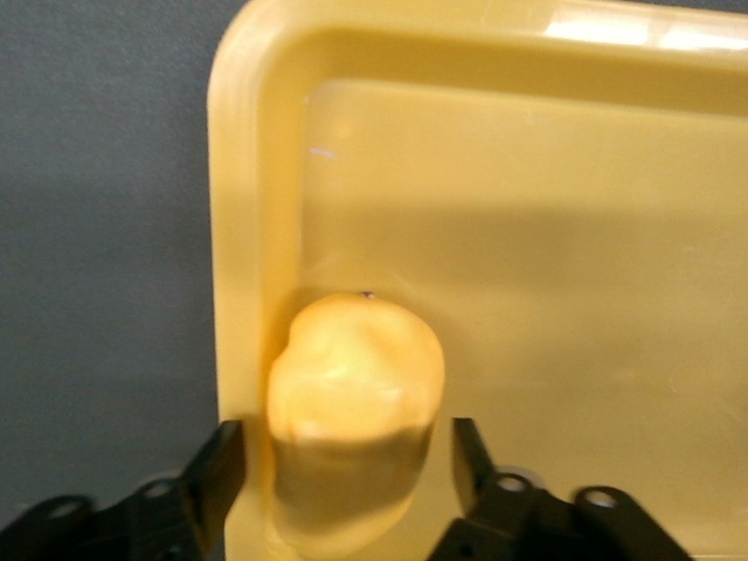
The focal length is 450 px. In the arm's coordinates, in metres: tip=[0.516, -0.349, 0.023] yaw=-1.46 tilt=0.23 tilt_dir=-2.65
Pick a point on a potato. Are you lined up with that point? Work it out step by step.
Potato: at (354, 404)
Spot straight below the gripper: (349, 456)
Gap right in the image ≈ 0.003 m
Gap up in the image ≈ 0.034 m
Image right, in the arm's axes = (cos(yaw), sin(yaw)) = (cos(-1.46), sin(-1.46)) = (0.111, -0.994)
Image up, in the arm's axes = (-sin(yaw), cos(yaw)) = (0.994, 0.111)
Move = gap right × image right + gap up × image up = 0.003 × (0.111, -0.994) + 0.034 × (0.994, 0.111) = (0.034, 0.001) m
New position = tip + move = (0.516, -0.349) + (0.034, 0.001) = (0.550, -0.348) m
Distance to move = √(0.034² + 0.001²) = 0.034 m
Lined up (within 0.02 m)? 0.034 ≥ 0.02, so no
